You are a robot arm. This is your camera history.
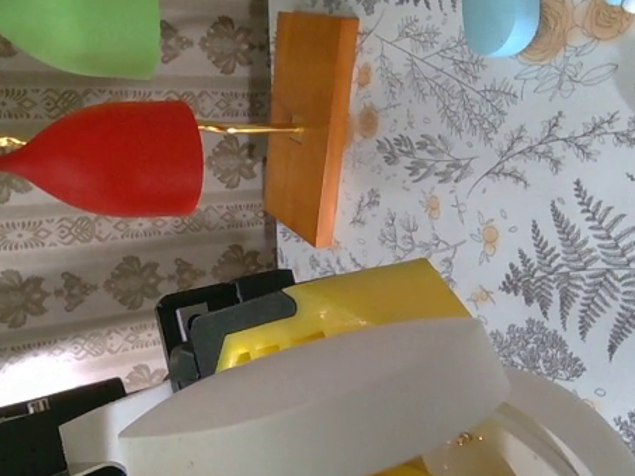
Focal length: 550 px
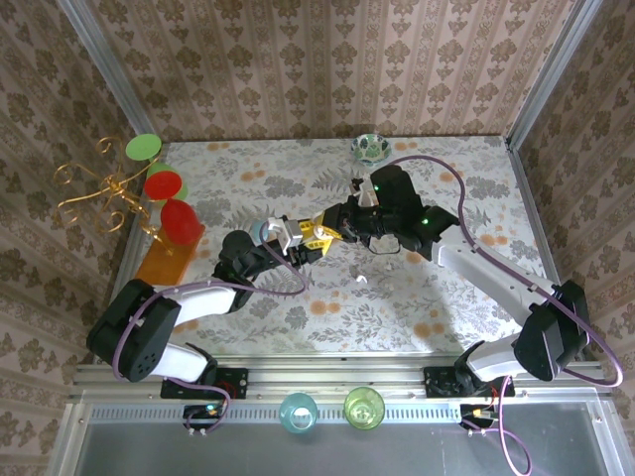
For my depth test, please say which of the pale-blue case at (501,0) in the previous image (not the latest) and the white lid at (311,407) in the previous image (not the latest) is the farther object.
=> the pale-blue case
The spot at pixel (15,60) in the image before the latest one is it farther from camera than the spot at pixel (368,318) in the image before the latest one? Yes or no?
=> yes
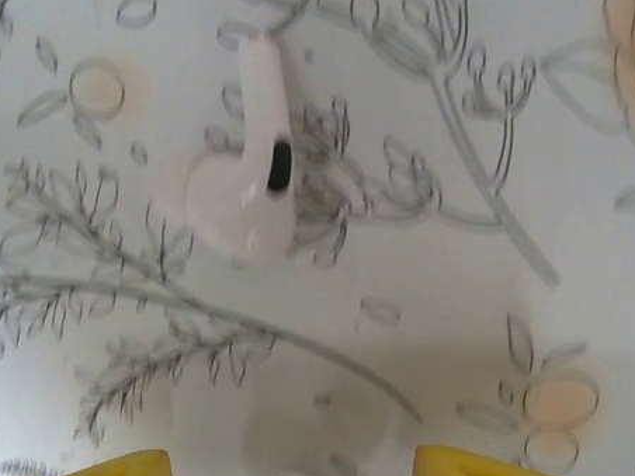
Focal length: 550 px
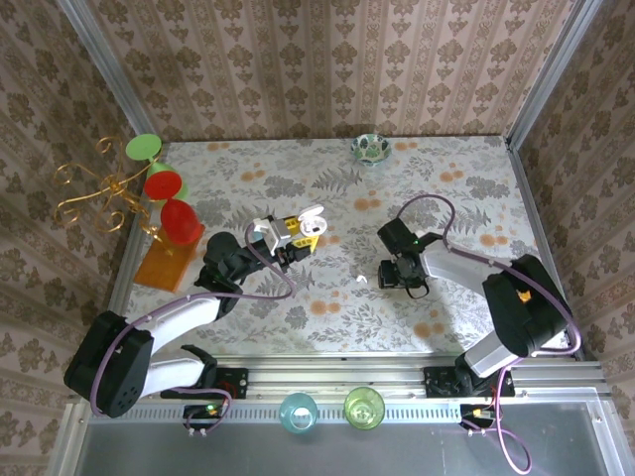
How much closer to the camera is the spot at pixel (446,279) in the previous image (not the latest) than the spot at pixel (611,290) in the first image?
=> 21.5cm
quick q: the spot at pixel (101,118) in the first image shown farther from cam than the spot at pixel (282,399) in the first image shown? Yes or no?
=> yes
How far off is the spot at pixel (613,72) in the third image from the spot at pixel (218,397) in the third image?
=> 8.3cm
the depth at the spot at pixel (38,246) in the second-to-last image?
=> 9.3cm
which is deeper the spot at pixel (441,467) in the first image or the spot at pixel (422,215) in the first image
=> the spot at pixel (422,215) in the first image
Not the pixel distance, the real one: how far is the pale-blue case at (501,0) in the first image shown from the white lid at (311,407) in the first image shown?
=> 32.4cm
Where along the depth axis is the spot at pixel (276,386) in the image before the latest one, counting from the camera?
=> 9.7cm
